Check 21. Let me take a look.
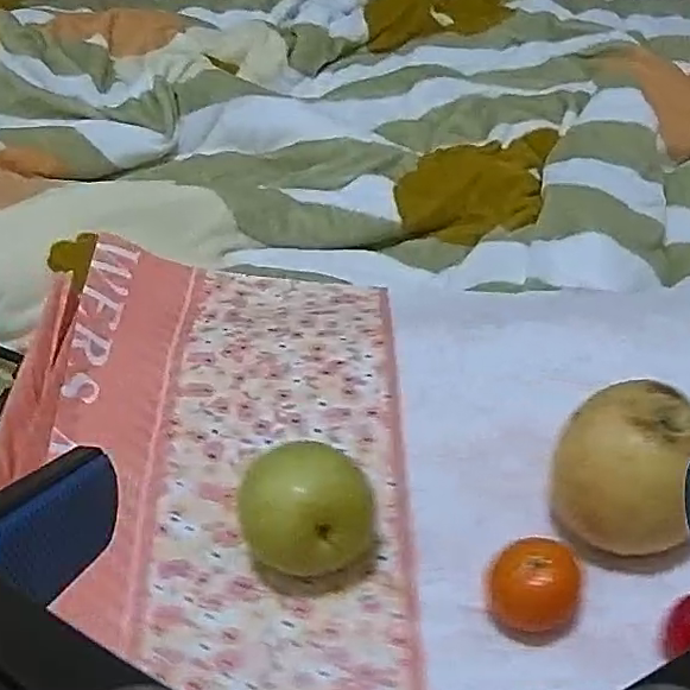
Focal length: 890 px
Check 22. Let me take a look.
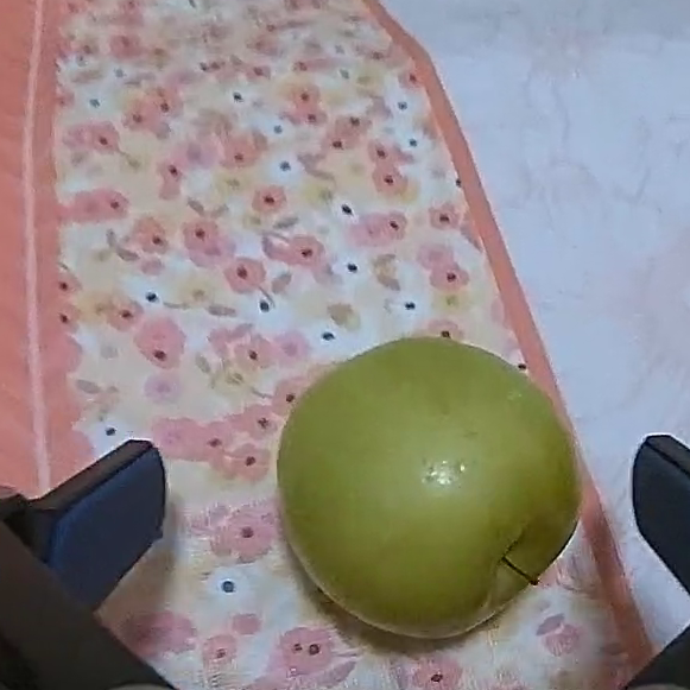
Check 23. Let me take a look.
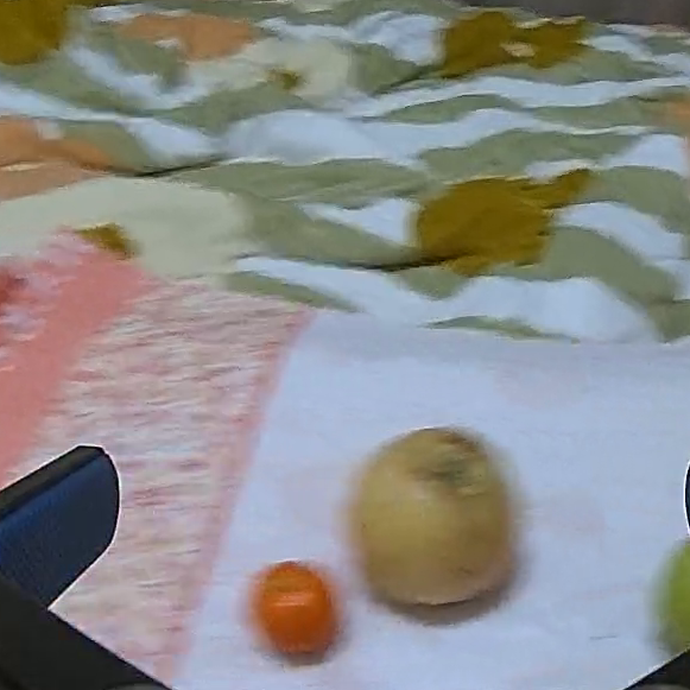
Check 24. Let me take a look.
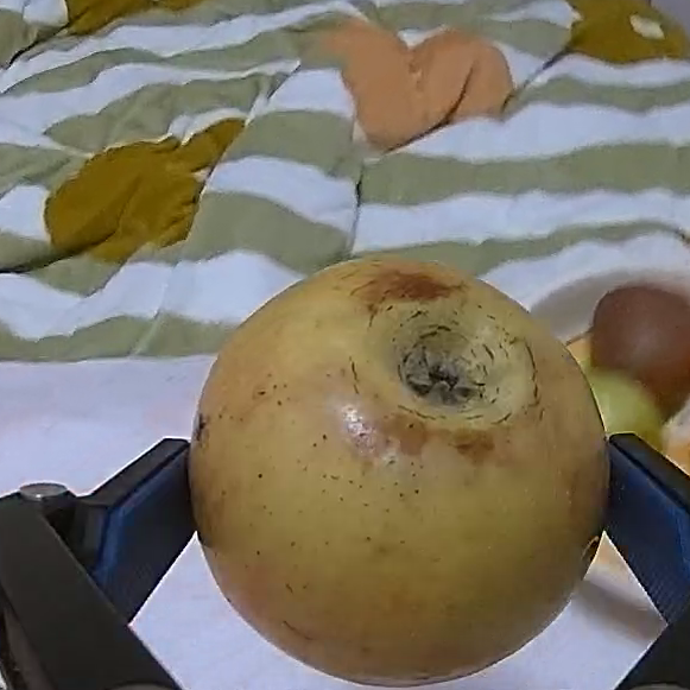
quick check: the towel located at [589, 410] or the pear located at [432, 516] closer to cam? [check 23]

the pear

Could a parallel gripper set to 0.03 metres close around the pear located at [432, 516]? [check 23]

nope

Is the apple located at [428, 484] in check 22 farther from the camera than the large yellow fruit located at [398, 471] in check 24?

yep

